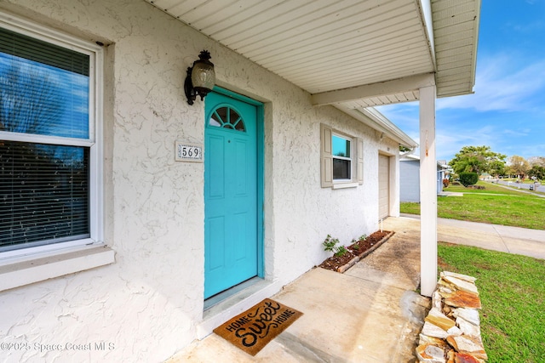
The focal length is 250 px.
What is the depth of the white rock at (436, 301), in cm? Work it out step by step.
Endpoints: (437, 289), (437, 309)
Real size ≈ 22.8 cm
Size in the image = 309 − 289 = 20 px
Depth = focal length × real size / size in the image = 250 × 22.8 / 20 = 285.0 cm
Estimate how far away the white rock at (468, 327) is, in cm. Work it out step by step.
Endpoints: (455, 321), (480, 333)
Real size ≈ 24.3 cm
Size in the image = √((480 − 455)² + (333 − 321)²) = 28 px
Depth = focal length × real size / size in the image = 250 × 24.3 / 28 = 217.0 cm
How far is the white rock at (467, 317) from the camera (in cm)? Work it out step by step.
Endpoints: (452, 309), (479, 319)
Real size ≈ 28.9 cm
Size in the image = √((479 − 452)² + (319 − 309)²) = 29 px
Depth = focal length × real size / size in the image = 250 × 28.9 / 29 = 249.1 cm
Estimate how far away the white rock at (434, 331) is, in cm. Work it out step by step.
Endpoints: (422, 326), (446, 337)
Real size ≈ 23.3 cm
Size in the image = √((446 − 422)² + (337 − 326)²) = 26 px
Depth = focal length × real size / size in the image = 250 × 23.3 / 26 = 224.0 cm
